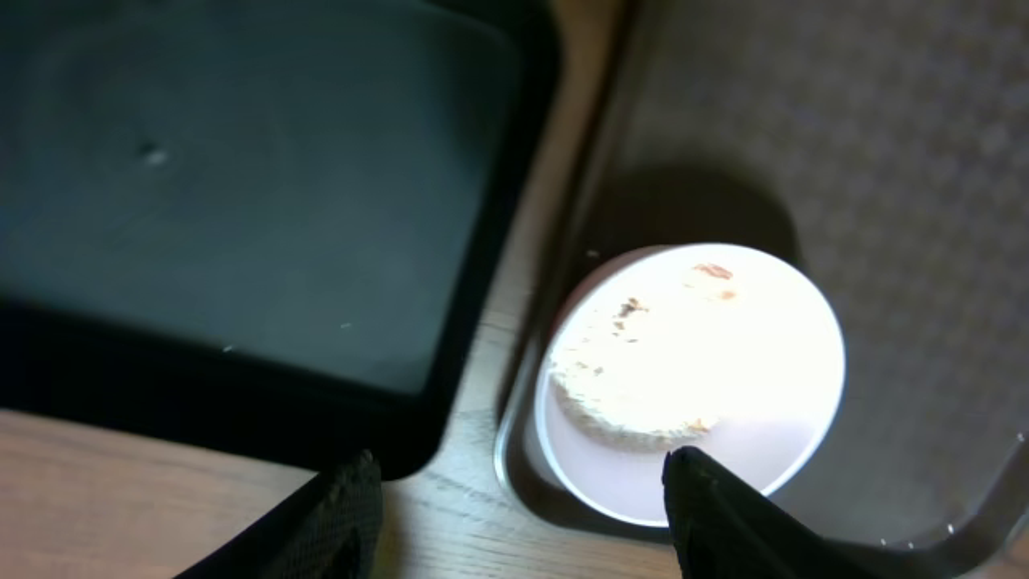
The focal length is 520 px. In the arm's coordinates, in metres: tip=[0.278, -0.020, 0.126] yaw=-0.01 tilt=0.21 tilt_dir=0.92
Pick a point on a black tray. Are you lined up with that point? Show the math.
Black tray: pixel (266, 150)
Spot straight below the gripper: (477, 283)
Error right in the image ≈ -0.081 m
Error up in the image ≈ 0.053 m
Image right, in the arm's axes = (cos(yaw), sin(yaw)) = (cos(-0.01), sin(-0.01)) = (1.000, -0.010)
Image up, in the arm's axes = (-sin(yaw), cos(yaw)) = (0.010, 1.000)
Move = error right × image right + error up × image up = -0.081 × (1.000, -0.010) + 0.053 × (0.010, 1.000) = (-0.080, 0.054) m
New position = tip + move = (0.278, -0.020) + (-0.080, 0.054) = (0.198, 0.034) m
Length of the move = √((-0.080)² + 0.054²) = 0.097 m
Lined up (within 0.02 m)? 0.097 ≥ 0.02, so no
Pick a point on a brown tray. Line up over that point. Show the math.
Brown tray: pixel (909, 489)
Spot straight below the gripper: (477, 283)
Error right in the image ≈ 0.241 m
Error up in the image ≈ -0.127 m
Image right, in the arm's axes = (cos(yaw), sin(yaw)) = (cos(-0.01), sin(-0.01)) = (1.000, -0.010)
Image up, in the arm's axes = (-sin(yaw), cos(yaw)) = (0.010, 1.000)
Move = error right × image right + error up × image up = 0.241 × (1.000, -0.010) + (-0.127) × (0.010, 1.000) = (0.240, -0.129) m
New position = tip + move = (0.278, -0.020) + (0.240, -0.129) = (0.518, -0.149) m
Length of the move = √(0.240² + (-0.129)²) = 0.272 m
Lined up before moving (within 0.02 m)? 0.272 ≥ 0.02, so no
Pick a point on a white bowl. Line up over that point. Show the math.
White bowl: pixel (762, 441)
Spot straight below the gripper: (477, 283)
Error right in the image ≈ 0.123 m
Error up in the image ≈ -0.067 m
Image right, in the arm's axes = (cos(yaw), sin(yaw)) = (cos(-0.01), sin(-0.01)) = (1.000, -0.010)
Image up, in the arm's axes = (-sin(yaw), cos(yaw)) = (0.010, 1.000)
Move = error right × image right + error up × image up = 0.123 × (1.000, -0.010) + (-0.067) × (0.010, 1.000) = (0.122, -0.068) m
New position = tip + move = (0.278, -0.020) + (0.122, -0.068) = (0.400, -0.088) m
Length of the move = √(0.122² + (-0.068)²) = 0.140 m
Lined up before moving (within 0.02 m)? 0.140 ≥ 0.02, so no
